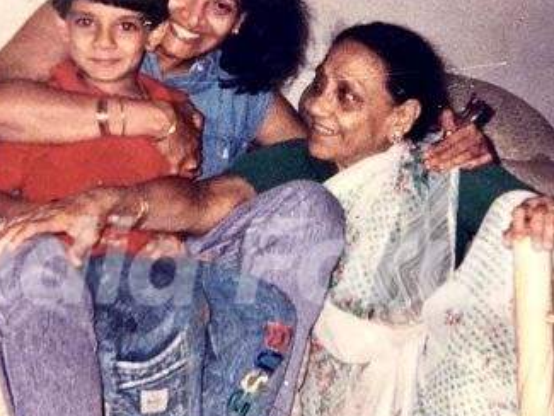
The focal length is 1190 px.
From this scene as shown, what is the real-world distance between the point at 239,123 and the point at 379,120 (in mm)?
264

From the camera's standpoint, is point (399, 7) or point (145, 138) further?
point (399, 7)

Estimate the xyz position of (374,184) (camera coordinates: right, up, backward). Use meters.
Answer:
(0.16, 0.04, -1.97)

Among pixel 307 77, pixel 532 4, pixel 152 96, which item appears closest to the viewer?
pixel 152 96

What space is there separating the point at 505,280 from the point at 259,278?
0.41 m

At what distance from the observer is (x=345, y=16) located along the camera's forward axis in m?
3.31

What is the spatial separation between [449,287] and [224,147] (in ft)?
1.69

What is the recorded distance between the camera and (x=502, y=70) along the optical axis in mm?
3850

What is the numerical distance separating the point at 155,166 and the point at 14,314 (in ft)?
1.57

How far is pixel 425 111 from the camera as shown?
7.03 ft

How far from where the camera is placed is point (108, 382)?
60.1 inches

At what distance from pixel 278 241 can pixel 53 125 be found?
0.37m

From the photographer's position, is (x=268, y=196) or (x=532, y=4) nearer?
(x=268, y=196)

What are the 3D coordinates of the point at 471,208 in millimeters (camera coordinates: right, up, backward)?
(321, -1, -1960)

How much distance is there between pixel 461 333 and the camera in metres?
1.85

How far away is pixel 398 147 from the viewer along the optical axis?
2.01 meters

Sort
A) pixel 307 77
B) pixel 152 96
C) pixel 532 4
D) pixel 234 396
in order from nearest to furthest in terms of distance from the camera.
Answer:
pixel 234 396 < pixel 152 96 < pixel 307 77 < pixel 532 4

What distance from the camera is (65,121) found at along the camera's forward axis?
1.75 m

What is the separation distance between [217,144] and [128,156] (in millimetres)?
372

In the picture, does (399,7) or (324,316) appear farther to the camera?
(399,7)

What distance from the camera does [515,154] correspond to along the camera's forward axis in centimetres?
296

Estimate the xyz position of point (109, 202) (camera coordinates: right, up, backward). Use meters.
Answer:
(-0.22, 0.01, -1.60)

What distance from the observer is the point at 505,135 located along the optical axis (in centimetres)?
298
